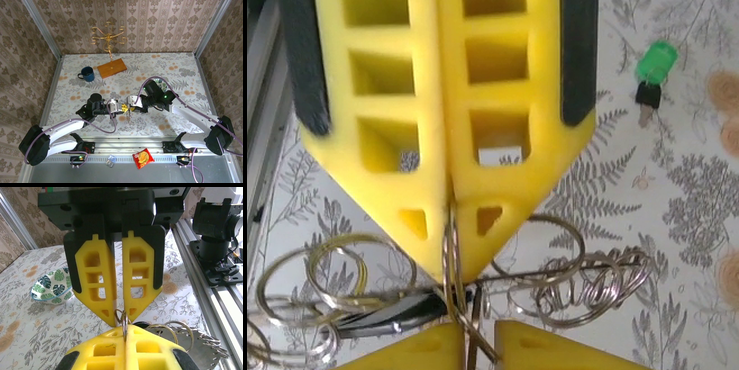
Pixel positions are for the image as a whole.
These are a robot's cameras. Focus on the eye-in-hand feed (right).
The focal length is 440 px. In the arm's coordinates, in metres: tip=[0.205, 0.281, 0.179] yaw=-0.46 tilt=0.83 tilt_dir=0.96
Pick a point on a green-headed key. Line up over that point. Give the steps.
Green-headed key: at (656, 65)
Going straight down, the gripper lands at: (430, 347)
Gap right in the image ≈ 0.164 m
Gap up in the image ≈ 0.195 m
Image right, in the arm's axes = (cos(yaw), sin(yaw)) = (cos(-0.46), sin(-0.46)) = (0.896, -0.444)
Image up, in the arm's axes = (-sin(yaw), cos(yaw)) = (0.444, 0.896)
Move = gap right * image right + gap up * image up = 0.164 * (0.896, -0.444) + 0.195 * (0.444, 0.896) = (0.234, 0.102) m
New position = tip + move = (0.205, 0.281) + (0.234, 0.102) = (0.439, 0.383) m
Distance to move = sqrt(0.234^2 + 0.102^2) = 0.255 m
Already lined up (within 0.02 m)? 0.255 >= 0.02, so no
